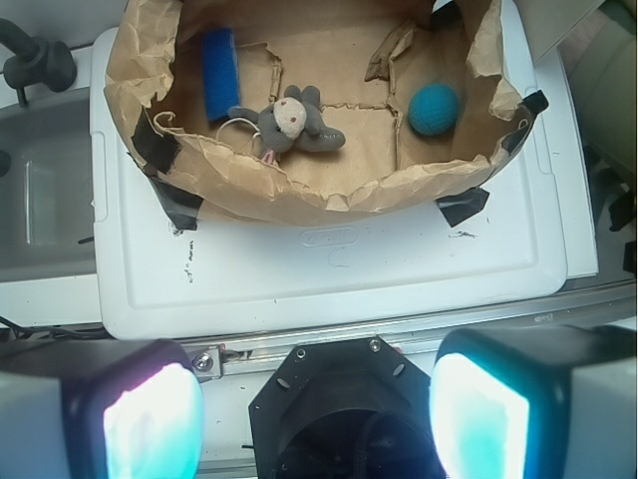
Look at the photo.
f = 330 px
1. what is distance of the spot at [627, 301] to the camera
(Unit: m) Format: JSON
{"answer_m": 0.265}
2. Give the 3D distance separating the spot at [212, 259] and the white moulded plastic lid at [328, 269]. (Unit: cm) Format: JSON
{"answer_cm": 10.0}
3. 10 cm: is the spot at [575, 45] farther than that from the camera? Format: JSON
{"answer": true}
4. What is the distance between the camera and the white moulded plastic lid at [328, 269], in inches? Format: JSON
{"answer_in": 11.0}
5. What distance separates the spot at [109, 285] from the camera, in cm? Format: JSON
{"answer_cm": 28.6}
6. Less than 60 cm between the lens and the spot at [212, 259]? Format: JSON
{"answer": true}
